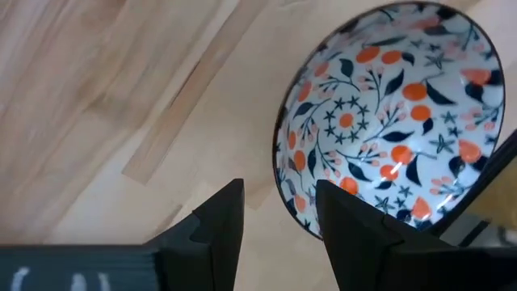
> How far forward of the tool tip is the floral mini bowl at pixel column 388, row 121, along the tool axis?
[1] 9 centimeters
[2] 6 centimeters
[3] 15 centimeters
2
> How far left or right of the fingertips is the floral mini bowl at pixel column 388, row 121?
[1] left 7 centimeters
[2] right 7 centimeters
2
